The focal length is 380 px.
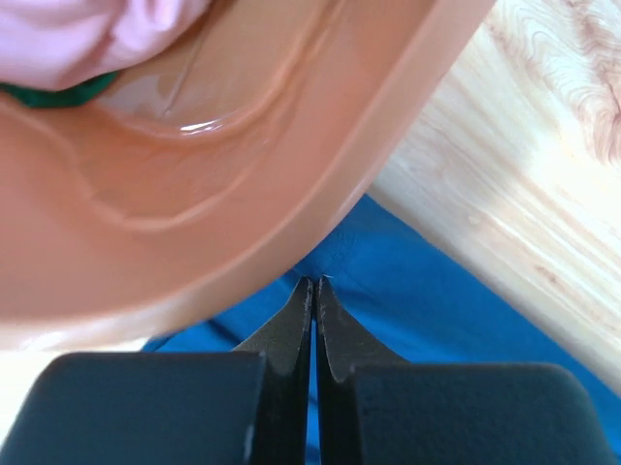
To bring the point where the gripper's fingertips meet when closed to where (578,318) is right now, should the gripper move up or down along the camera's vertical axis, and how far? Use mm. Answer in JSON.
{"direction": "down", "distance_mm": 46}

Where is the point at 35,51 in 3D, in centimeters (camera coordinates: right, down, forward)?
(-10.2, -6.7, 13.6)

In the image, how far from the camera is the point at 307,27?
0.635 feet

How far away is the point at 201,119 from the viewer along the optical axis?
207 mm

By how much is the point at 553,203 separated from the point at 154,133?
0.261 m

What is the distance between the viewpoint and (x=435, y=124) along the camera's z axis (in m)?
0.231

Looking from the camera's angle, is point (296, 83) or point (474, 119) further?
point (474, 119)

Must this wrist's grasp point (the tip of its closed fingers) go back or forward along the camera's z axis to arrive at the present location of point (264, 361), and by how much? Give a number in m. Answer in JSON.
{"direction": "back", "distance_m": 0.115}

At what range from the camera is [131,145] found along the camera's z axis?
199mm

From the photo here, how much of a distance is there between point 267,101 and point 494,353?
24.8 centimetres

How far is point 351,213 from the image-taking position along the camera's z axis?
242mm

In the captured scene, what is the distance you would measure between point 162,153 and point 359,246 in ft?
0.427

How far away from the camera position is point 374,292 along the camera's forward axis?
0.264m

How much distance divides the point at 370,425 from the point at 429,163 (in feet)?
0.749

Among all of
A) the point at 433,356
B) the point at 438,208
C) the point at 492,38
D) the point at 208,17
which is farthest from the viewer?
the point at 433,356

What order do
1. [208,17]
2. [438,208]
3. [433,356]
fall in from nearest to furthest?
[208,17] < [438,208] < [433,356]

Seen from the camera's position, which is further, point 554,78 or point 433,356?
point 433,356

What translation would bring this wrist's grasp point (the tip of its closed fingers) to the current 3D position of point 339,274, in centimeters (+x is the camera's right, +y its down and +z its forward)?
(1.6, 0.6, 10.7)

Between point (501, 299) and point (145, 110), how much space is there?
0.882ft

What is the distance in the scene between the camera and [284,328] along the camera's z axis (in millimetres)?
93

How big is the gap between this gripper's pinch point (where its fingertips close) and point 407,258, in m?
0.123

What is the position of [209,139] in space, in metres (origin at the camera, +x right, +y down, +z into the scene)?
(-0.059, -0.053, 0.207)

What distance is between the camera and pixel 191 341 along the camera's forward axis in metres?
0.268

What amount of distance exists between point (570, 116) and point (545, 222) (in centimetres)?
7.2

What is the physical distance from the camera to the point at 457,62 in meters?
0.219

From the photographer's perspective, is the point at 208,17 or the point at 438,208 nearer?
the point at 208,17

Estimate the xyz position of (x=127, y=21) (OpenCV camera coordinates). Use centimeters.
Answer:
(-7.0, -7.9, 13.8)
